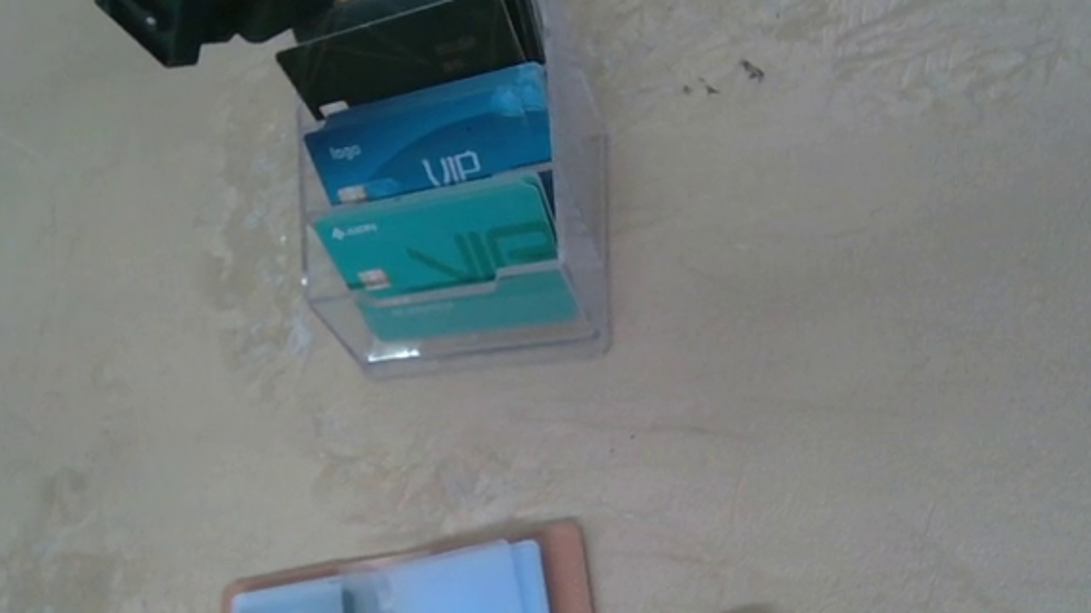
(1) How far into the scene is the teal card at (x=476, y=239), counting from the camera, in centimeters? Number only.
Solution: 26.5
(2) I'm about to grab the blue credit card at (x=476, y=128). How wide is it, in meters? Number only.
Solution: 0.032
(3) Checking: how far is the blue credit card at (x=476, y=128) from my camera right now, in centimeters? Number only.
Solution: 25.8
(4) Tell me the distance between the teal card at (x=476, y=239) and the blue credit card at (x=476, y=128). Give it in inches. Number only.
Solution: 1.5
